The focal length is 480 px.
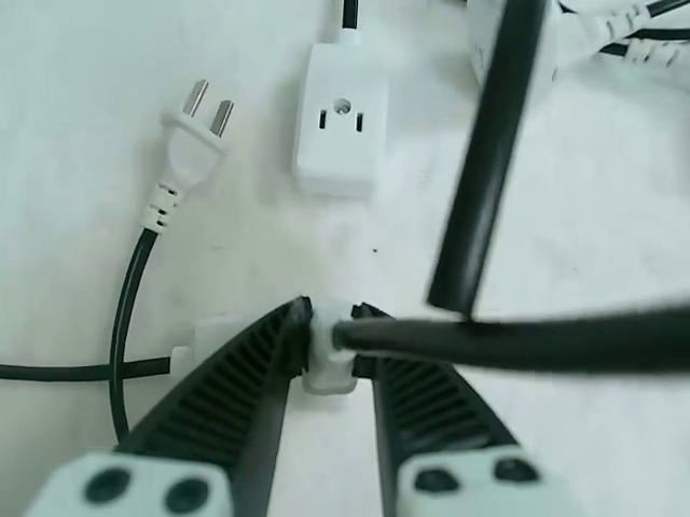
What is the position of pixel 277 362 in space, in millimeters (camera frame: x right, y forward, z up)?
(-17, 109, -23)

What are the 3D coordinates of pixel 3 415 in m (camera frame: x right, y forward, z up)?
(-0.106, 0.146, -0.047)

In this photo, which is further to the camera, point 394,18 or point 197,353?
point 394,18

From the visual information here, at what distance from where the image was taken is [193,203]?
0.16m

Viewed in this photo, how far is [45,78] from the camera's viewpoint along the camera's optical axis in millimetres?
162

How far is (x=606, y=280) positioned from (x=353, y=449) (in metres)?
0.10

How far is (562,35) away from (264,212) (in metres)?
0.12

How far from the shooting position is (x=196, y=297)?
153 mm

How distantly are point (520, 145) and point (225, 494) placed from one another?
0.14 m

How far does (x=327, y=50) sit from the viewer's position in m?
0.15

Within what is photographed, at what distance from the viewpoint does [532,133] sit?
16.4 cm

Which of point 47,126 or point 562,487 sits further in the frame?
point 47,126

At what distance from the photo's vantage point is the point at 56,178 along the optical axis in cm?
15.7

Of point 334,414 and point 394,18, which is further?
point 394,18

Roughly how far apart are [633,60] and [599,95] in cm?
1.8

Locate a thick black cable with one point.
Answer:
[484,162]

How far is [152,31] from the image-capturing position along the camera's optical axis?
0.17 meters

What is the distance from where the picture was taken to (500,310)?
0.15 metres

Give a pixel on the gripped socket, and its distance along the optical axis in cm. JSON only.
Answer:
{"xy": [323, 361], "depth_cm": 12.3}
